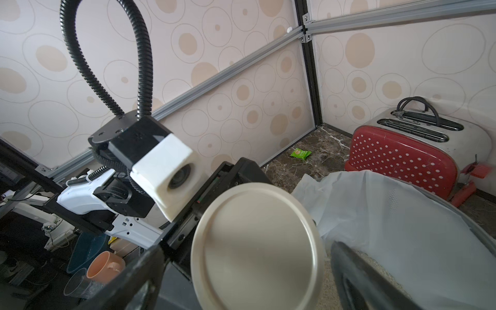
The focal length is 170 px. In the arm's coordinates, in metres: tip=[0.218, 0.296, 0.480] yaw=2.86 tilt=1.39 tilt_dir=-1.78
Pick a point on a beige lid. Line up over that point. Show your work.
Beige lid: pixel (257, 251)
Where the gripper would land: (258, 265)
Error right in the picture ≈ 0.001 m
Error up in the picture ≈ 0.007 m
Picture right, in the arm's axes = (cos(yaw), sin(yaw)) = (cos(2.86), sin(2.86)) = (-0.961, 0.278)
Picture up, in the arm's axes = (-sin(yaw), cos(yaw)) = (-0.278, -0.961)
Move = error right · picture right + error up · picture up = 0.001 · (-0.961, 0.278) + 0.007 · (-0.278, -0.961) = (-0.003, -0.006) m
Goal = tip + move = (0.218, 0.296) + (-0.003, -0.006) = (0.215, 0.290) m
Length of the move = √((-0.003)² + (-0.006)²) = 0.007 m
Lined up before moving (within 0.02 m)? 0.007 < 0.02, so yes
